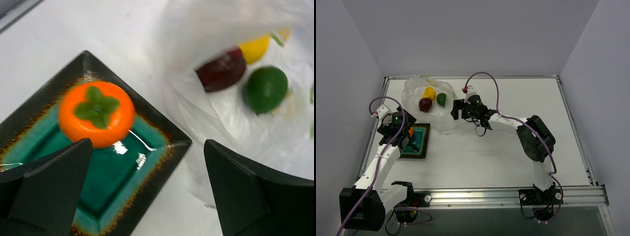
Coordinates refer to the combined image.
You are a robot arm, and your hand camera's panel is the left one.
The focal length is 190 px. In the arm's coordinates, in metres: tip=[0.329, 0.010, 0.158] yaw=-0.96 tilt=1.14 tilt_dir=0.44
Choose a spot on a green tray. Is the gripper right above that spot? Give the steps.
Green tray: pixel (123, 182)
Going straight down, the gripper lands at: (119, 152)
Offset right in the picture: about 0.007 m
Offset up in the picture: about -0.042 m
Picture right, in the arm's axes = (cos(yaw), sin(yaw)) = (cos(-0.96), sin(-0.96)) = (0.574, -0.819)
Picture up, in the arm's axes = (-sin(yaw), cos(yaw)) = (0.819, 0.574)
Move = offset right * picture right + offset up * picture up = 0.007 * (0.574, -0.819) + (-0.042) * (0.819, 0.574) = (-0.030, -0.030) m
Target = tip + move = (0.329, 0.010) + (-0.030, -0.030) = (0.299, -0.020) m
Length of the move = sqrt((-0.030)^2 + (-0.030)^2) = 0.042 m
Lined up (within 0.02 m)? 0.042 >= 0.02, so no
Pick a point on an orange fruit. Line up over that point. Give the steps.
Orange fruit: pixel (96, 120)
Going straight down, the gripper lands at: (119, 152)
Offset right in the picture: about -0.036 m
Offset up in the picture: about 0.030 m
Picture right, in the arm's axes = (cos(yaw), sin(yaw)) = (cos(-0.96), sin(-0.96)) = (0.574, -0.819)
Picture up, in the arm's axes = (-sin(yaw), cos(yaw)) = (0.819, 0.574)
Move = offset right * picture right + offset up * picture up = -0.036 * (0.574, -0.819) + 0.030 * (0.819, 0.574) = (0.004, 0.047) m
Target = tip + move = (0.329, 0.010) + (0.004, 0.047) = (0.333, 0.057) m
Length of the move = sqrt(0.004^2 + 0.047^2) = 0.047 m
Lined up already (within 0.02 m)? 0.047 >= 0.02, so no
